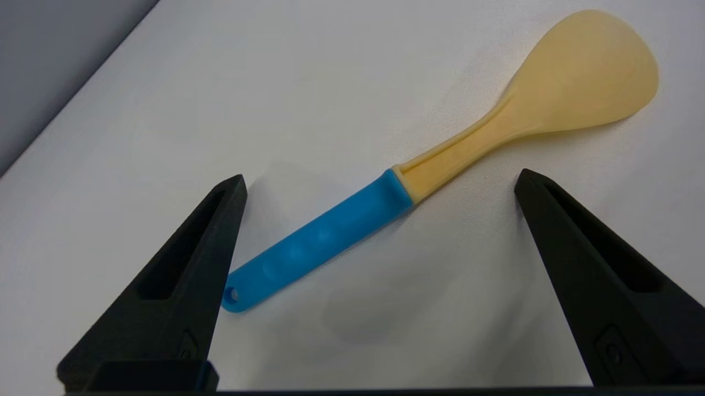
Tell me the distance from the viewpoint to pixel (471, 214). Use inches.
4.6 in
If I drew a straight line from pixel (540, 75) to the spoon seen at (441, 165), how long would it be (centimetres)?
4.3 cm
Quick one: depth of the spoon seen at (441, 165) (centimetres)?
11.5 cm
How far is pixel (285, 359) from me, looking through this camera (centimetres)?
12.0 cm
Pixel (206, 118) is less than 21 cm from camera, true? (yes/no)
Yes
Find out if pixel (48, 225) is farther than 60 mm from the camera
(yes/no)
Yes
